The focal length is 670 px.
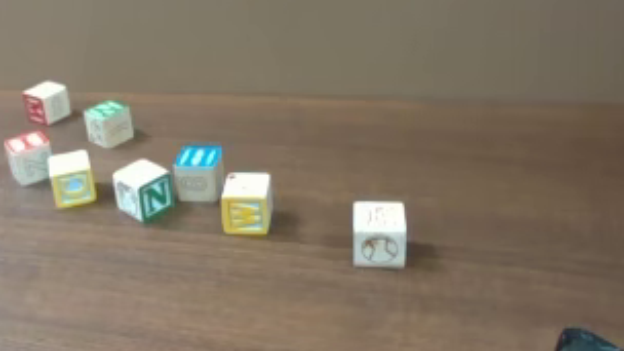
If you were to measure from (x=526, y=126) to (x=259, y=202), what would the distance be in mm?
261

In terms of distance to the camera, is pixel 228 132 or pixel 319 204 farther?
pixel 228 132

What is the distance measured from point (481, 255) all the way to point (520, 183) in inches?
3.81

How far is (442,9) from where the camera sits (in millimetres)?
590

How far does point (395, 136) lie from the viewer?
1.857ft

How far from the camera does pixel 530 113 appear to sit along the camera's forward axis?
59.7 cm

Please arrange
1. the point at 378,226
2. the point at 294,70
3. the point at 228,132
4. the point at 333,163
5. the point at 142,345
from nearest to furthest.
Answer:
the point at 142,345
the point at 378,226
the point at 333,163
the point at 228,132
the point at 294,70

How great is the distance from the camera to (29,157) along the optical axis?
0.503 metres

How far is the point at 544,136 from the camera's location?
0.559 m

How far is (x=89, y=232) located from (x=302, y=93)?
27.3cm

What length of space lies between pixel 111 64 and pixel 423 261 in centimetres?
39.9

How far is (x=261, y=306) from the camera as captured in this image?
387 millimetres

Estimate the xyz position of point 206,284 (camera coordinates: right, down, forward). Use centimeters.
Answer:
(-6.4, 6.5, 40.3)

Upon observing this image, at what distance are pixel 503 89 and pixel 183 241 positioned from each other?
33.6 cm

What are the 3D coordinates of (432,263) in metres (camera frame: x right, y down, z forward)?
(0.071, 0.052, 0.420)

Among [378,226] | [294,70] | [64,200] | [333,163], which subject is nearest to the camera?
[378,226]

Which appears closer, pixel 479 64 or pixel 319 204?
pixel 319 204

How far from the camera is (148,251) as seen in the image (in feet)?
1.417

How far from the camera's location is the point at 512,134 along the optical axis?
1.850 ft

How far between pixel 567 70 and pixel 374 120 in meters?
0.173

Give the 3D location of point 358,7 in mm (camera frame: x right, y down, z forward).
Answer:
(41, -152, 599)

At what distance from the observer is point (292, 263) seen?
42.0cm

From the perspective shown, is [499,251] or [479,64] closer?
[499,251]
